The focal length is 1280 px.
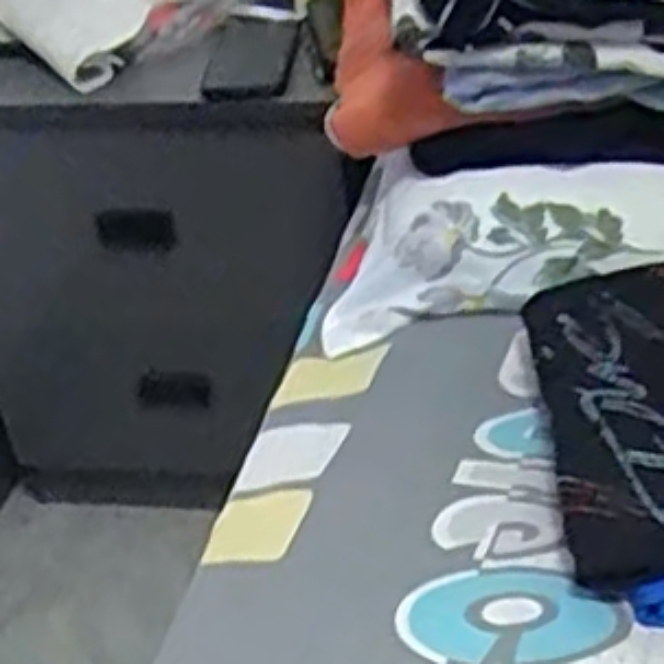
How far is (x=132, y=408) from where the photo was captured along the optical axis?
1.498 metres

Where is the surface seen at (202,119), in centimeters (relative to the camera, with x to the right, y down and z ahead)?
(-12.1, -20.1, 122.3)

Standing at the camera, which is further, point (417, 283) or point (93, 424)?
point (93, 424)

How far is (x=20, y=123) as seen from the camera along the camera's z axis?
1.303 metres

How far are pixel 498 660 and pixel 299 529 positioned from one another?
0.569ft

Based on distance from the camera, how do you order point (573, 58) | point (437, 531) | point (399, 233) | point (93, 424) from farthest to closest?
point (93, 424)
point (399, 233)
point (573, 58)
point (437, 531)

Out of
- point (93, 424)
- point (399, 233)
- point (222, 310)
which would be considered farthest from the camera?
point (93, 424)

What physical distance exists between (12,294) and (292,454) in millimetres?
708

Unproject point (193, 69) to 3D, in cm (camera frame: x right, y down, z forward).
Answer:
(-13.3, -25.5, 125.4)

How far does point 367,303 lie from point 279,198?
0.310 m

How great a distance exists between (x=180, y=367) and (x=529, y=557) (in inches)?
30.65

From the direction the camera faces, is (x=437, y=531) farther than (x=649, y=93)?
No

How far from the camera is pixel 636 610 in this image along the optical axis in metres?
0.645

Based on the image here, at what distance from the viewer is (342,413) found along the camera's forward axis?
850 millimetres

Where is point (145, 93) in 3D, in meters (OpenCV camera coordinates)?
(-0.178, -0.231, 1.253)

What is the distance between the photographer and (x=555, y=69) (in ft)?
2.787

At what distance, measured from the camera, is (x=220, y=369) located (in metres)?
1.390

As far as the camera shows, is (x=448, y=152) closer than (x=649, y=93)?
No

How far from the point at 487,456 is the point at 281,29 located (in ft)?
2.344

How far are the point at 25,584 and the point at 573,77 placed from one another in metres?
0.901

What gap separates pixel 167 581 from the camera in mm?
1446

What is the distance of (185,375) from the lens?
4.648ft

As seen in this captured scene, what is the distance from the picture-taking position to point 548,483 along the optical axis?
74.3cm
